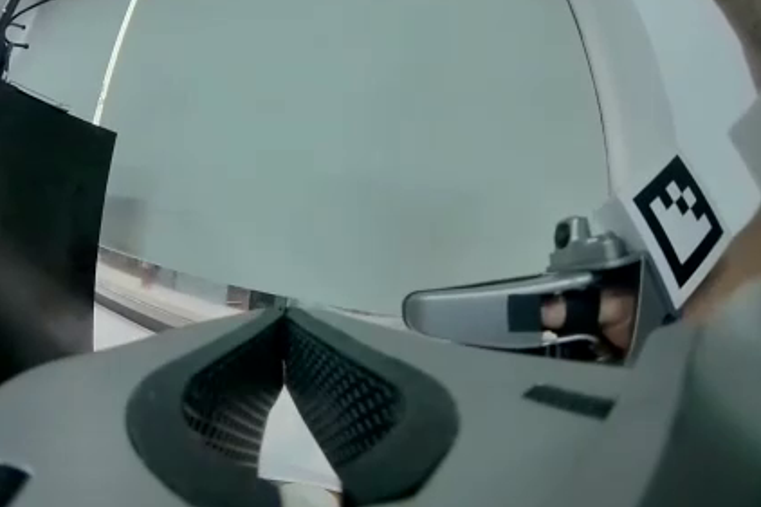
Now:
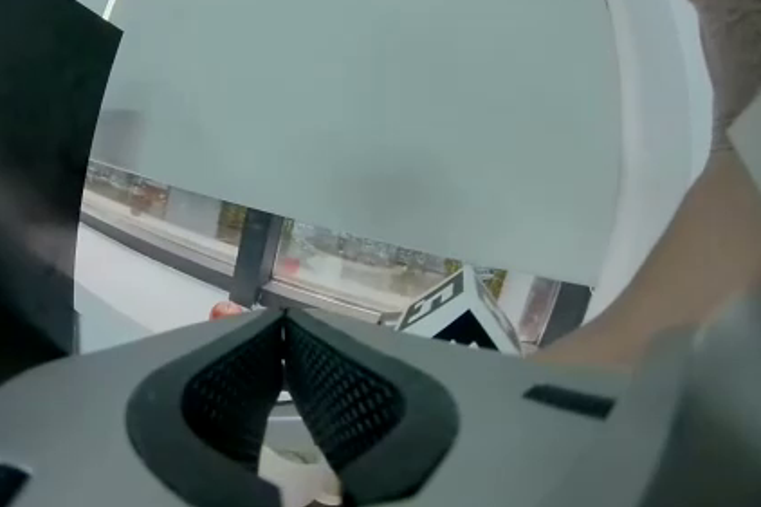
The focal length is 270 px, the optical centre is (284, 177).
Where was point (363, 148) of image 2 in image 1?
[354, 226]
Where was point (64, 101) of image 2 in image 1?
[69, 208]
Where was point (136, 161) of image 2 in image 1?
[143, 248]
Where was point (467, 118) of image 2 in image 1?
[452, 182]
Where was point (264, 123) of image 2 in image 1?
[258, 208]
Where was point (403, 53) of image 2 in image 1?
[382, 126]
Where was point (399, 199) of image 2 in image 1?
[394, 270]
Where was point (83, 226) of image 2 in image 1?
[99, 309]
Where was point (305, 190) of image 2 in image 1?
[304, 270]
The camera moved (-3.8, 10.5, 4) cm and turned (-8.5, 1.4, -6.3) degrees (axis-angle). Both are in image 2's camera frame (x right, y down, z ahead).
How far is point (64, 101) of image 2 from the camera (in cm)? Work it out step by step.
Same point in image 1: (69, 208)
Lens distortion: too large to triangulate
Depth ~ 49.7 cm
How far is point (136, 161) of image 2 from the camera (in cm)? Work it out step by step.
Same point in image 1: (143, 248)
Lens distortion: too large to triangulate
Depth ~ 81.1 cm
